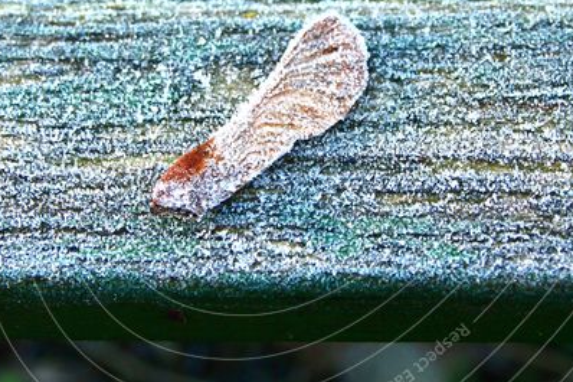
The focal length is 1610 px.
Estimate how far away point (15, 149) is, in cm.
22.1
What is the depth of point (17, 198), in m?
0.22
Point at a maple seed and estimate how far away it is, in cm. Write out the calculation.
Location: (272, 117)
Edge pixels: (154, 209), (362, 36)
Size in the image = sqrt((362 - 154)^2 + (209 - 36)^2) = 271 px
Physical size: about 3.7 cm
Distance = focal length * physical size / size in the image = 1610 * 3.7 / 271 = 22.0 cm
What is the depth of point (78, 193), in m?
0.22
